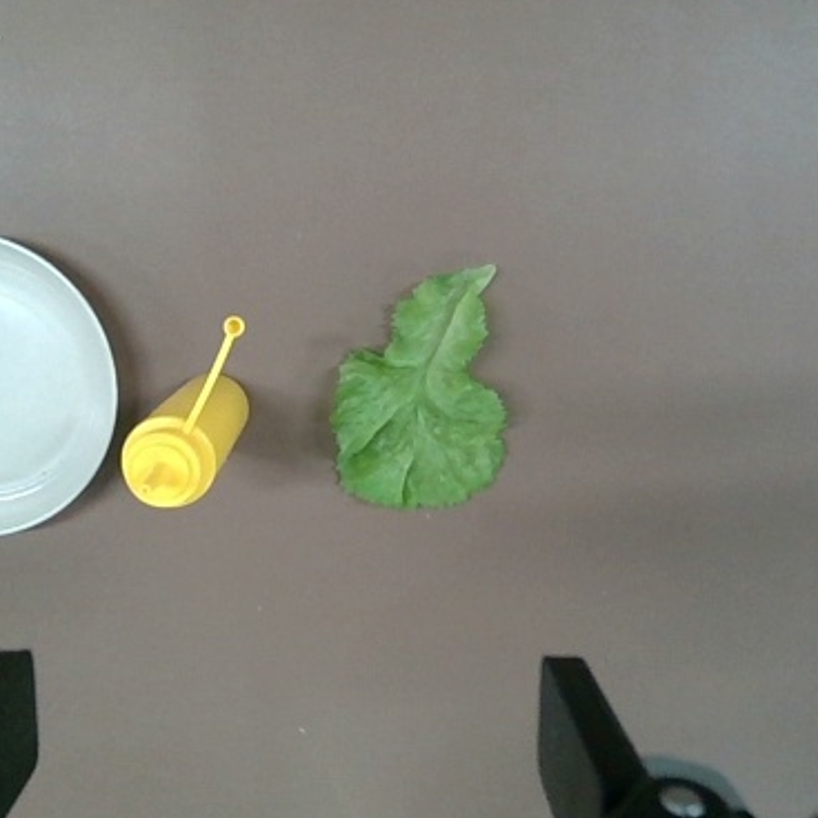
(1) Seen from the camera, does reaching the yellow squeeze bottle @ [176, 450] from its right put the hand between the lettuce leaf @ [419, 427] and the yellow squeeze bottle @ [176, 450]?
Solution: yes
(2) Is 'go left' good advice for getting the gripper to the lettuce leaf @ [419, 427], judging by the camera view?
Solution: no
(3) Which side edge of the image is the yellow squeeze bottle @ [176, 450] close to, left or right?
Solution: left
